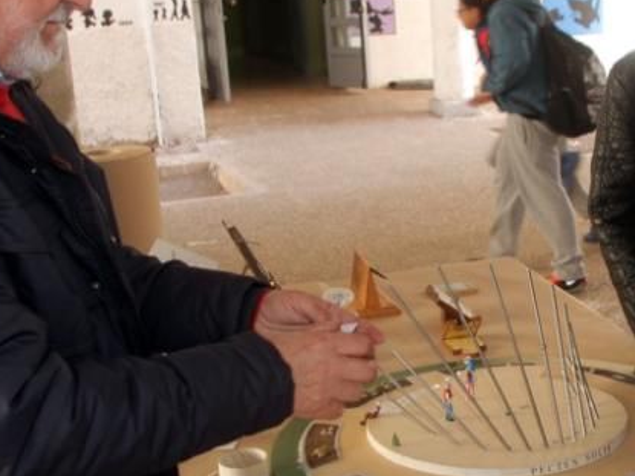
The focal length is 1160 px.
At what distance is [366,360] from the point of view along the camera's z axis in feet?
4.25

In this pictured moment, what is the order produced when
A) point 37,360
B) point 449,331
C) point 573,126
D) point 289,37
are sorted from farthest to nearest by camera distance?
point 289,37, point 573,126, point 449,331, point 37,360

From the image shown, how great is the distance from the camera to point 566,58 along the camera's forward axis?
4984mm

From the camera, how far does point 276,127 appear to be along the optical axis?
1043cm

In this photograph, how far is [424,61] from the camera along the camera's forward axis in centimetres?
1285

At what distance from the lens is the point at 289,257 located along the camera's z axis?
5794 millimetres

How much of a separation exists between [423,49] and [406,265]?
25.2 ft

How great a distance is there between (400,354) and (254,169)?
20.7 ft

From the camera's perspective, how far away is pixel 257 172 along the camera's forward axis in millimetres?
8249

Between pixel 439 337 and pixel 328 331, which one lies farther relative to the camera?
pixel 439 337

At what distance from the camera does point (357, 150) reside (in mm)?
8927

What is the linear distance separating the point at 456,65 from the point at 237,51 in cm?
842

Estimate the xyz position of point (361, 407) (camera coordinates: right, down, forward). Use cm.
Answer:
(7, 27, 188)

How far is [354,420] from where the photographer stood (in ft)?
6.01

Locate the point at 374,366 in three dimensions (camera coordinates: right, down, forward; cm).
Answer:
(6, 15, 133)

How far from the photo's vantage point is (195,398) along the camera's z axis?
3.72 feet

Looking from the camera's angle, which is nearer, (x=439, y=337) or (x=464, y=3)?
(x=439, y=337)

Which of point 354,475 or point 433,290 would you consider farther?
point 433,290

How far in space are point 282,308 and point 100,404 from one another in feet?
1.59

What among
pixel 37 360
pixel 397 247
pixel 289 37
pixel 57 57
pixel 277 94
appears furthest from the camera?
pixel 289 37

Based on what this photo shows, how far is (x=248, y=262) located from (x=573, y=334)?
637mm

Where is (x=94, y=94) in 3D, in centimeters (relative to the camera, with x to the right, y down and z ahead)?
(-167, -109, 918)

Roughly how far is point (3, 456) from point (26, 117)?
47 cm
